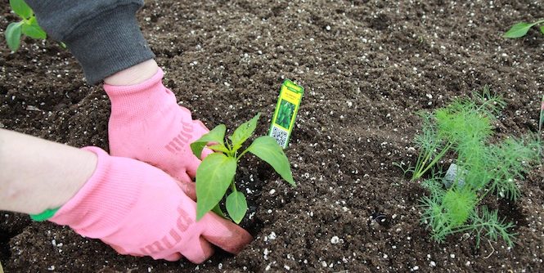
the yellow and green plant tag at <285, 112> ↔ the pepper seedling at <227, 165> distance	5 inches.
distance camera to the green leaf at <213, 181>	29 inches.
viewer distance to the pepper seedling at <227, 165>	30 inches.
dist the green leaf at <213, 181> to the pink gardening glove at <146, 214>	4 inches.
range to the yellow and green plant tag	34 inches.
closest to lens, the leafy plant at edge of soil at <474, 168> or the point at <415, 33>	The leafy plant at edge of soil at <474, 168>.
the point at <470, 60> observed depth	42 inches.
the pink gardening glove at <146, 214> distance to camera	31 inches.
